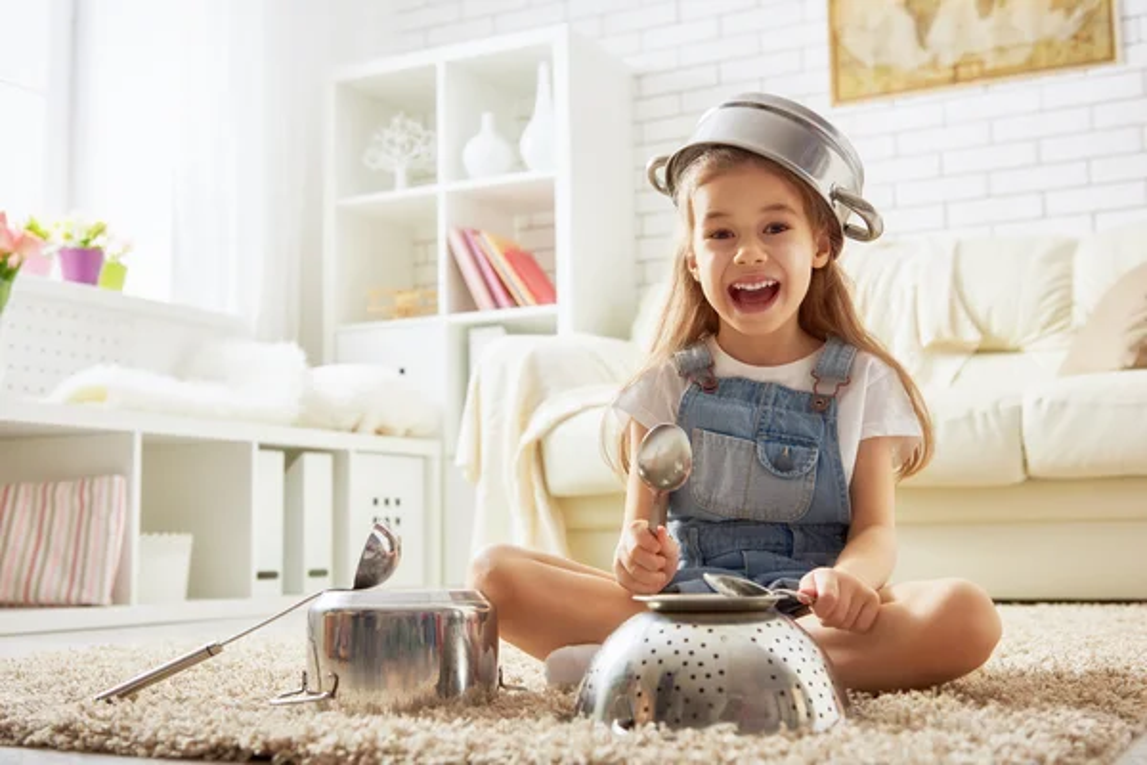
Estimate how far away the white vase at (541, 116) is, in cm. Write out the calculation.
Edge pixels: (539, 63), (539, 170)
True size ≈ 29.3 cm
Size in the image = 170 - 63 = 107 px
Focal length ≈ 1340 px
Depth = focal length · true size / size in the image = 1340 · 29.3 / 107 = 366.9 cm
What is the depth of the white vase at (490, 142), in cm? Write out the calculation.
Edge pixels: (488, 111), (488, 176)
True size ≈ 18.1 cm
Size in the image = 176 - 111 = 65 px
Depth = focal length · true size / size in the image = 1340 · 18.1 / 65 = 373.1 cm
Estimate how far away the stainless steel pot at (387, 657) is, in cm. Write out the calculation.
Edge pixels: (273, 699), (493, 697)
True size ≈ 17.0 cm
Size in the image = √((493 - 273)² + (699 - 697)²) = 220 px
Depth = focal length · true size / size in the image = 1340 · 17.0 / 220 = 103.5 cm
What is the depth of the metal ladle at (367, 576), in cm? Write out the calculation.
Edge pixels: (108, 701), (389, 529)
True size ≈ 27.9 cm
Size in the image = √((389 - 108)² + (701 - 529)²) = 329 px
Depth = focal length · true size / size in the image = 1340 · 27.9 / 329 = 113.6 cm
